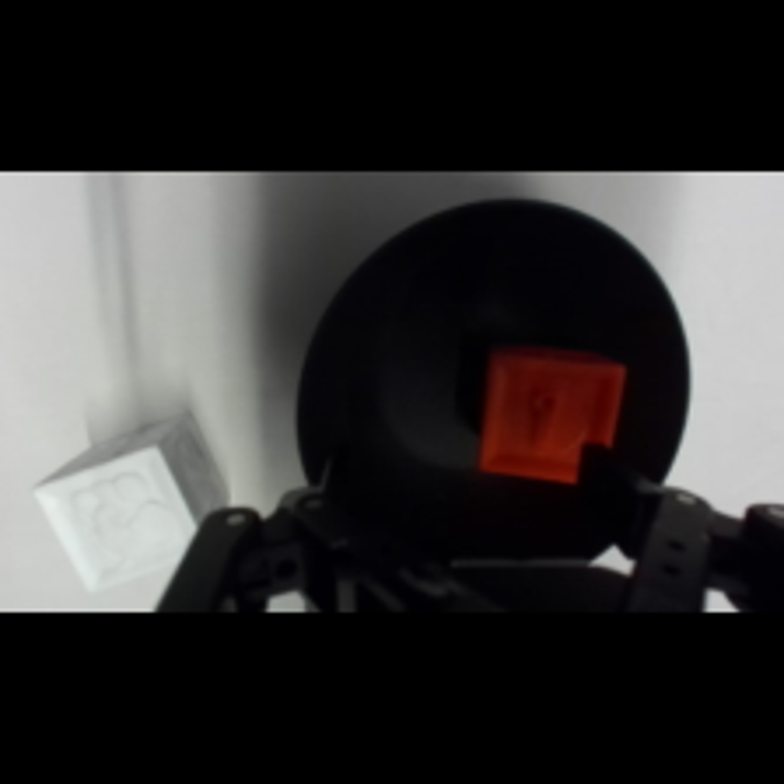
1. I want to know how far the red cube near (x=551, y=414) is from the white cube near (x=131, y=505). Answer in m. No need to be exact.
Just about 0.19 m.
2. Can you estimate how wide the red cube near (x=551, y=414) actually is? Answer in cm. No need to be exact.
Roughly 6 cm.
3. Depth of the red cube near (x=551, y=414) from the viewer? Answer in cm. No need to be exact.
It's about 20 cm away.
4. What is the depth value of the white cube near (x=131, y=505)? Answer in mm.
180 mm.
